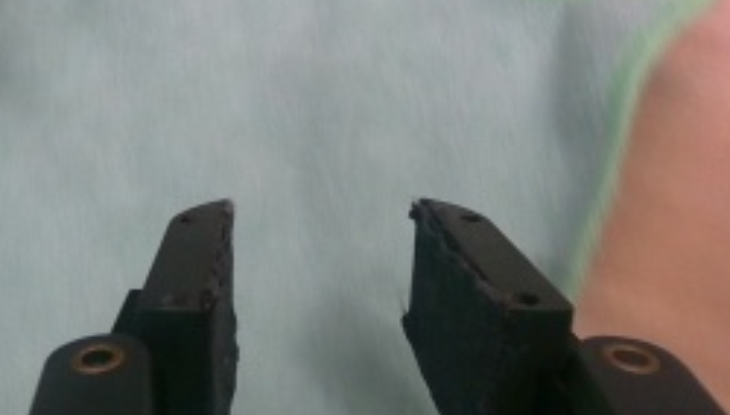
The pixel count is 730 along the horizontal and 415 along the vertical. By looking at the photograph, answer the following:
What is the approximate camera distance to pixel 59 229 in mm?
148

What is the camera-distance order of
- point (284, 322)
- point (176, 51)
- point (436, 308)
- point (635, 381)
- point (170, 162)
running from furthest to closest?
point (176, 51) → point (170, 162) → point (284, 322) → point (436, 308) → point (635, 381)

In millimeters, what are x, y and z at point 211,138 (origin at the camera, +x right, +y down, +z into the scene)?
(-40, -18, 164)

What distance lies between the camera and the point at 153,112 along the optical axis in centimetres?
16.9

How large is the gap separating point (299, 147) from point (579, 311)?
0.244 feet

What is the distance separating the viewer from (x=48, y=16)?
0.193m

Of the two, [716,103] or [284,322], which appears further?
[716,103]

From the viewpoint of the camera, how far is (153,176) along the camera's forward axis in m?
0.157

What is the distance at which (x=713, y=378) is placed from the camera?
12.9 cm

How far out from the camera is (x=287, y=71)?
17.7 centimetres

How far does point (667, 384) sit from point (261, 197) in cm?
10.3

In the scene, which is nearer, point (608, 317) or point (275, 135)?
point (608, 317)

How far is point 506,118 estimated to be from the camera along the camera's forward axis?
166 millimetres

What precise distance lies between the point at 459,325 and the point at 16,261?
0.114 meters

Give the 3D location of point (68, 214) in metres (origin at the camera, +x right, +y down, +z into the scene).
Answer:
(-0.074, 0.002, 0.151)

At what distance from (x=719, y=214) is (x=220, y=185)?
11.2 cm

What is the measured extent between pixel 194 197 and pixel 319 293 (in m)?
0.041

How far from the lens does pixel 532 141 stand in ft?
0.530

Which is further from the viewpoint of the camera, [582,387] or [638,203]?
[638,203]

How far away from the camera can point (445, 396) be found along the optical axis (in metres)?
0.086

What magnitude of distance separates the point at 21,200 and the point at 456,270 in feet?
0.401

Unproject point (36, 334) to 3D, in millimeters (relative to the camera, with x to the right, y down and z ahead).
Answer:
(-73, 29, 133)

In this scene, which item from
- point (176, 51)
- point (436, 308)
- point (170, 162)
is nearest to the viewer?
point (436, 308)
